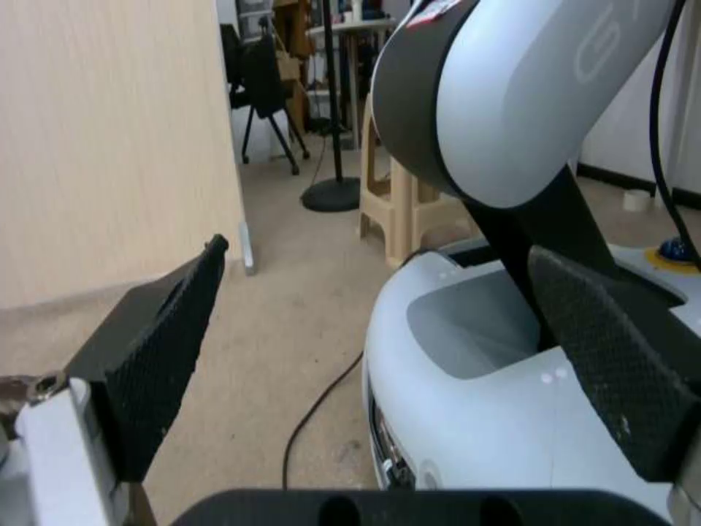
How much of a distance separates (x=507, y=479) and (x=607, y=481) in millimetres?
80

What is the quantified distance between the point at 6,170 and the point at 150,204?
390mm

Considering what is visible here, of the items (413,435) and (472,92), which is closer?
(472,92)

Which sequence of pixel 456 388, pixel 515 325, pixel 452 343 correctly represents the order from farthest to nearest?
pixel 515 325 → pixel 452 343 → pixel 456 388

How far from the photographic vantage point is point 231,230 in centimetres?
129.6

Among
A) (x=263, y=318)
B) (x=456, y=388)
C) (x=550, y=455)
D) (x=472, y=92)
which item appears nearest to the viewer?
(x=472, y=92)

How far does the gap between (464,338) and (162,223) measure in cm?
109.0

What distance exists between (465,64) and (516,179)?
3.22 inches

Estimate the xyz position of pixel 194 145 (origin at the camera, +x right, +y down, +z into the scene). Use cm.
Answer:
(-53.5, -29.6, 119.3)

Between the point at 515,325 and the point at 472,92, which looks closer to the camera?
the point at 472,92

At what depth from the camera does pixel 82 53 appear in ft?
3.435

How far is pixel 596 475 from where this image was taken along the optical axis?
0.306m

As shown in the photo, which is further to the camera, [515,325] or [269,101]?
[269,101]

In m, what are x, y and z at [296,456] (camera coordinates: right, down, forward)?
(-0.102, 0.264, 0.639)

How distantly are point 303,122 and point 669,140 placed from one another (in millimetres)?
2716

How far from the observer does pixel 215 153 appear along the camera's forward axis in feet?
3.994

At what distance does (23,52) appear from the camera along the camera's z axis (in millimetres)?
1007

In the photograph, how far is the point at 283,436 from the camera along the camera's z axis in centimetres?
67.5

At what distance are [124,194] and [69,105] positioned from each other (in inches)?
9.41

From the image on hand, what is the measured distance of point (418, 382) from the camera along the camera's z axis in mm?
428

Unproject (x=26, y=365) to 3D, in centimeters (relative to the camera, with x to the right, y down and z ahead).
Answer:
(-84.8, 20.3, 90.8)

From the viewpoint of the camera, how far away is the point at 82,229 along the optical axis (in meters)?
1.149

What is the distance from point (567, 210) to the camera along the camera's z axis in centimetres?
36.8
